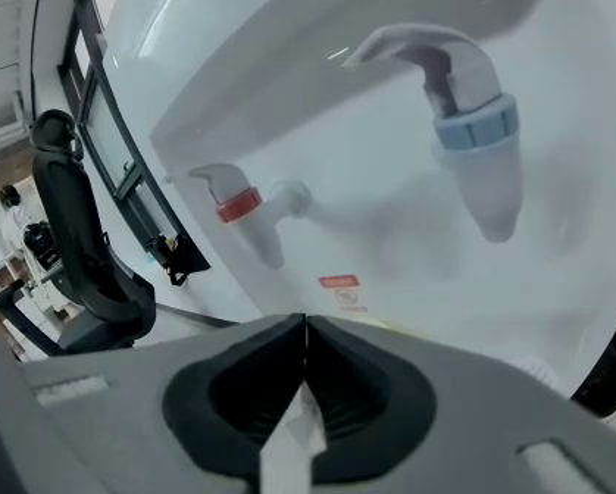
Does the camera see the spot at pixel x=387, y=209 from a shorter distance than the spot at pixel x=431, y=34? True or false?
False.

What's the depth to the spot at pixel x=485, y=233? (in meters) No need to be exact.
0.10 m.

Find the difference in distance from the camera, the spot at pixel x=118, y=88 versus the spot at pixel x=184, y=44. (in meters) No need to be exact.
0.04 m.

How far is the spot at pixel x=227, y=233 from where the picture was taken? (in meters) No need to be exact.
0.17 m.

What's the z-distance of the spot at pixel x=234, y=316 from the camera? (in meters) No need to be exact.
1.02 m.

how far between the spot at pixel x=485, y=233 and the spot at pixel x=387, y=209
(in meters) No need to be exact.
0.06 m.

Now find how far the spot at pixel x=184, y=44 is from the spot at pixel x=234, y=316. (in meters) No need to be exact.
1.08 m.

